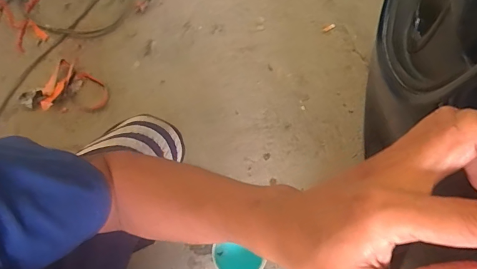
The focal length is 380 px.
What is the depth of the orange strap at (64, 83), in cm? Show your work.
Endpoints: (41, 90), (108, 90)
True size ~ 17.4 cm
Apparent size = 108 - 41 = 67 px
Depth = focal length * true size / apparent size = 380 * 17.4 / 67 = 98.7 cm
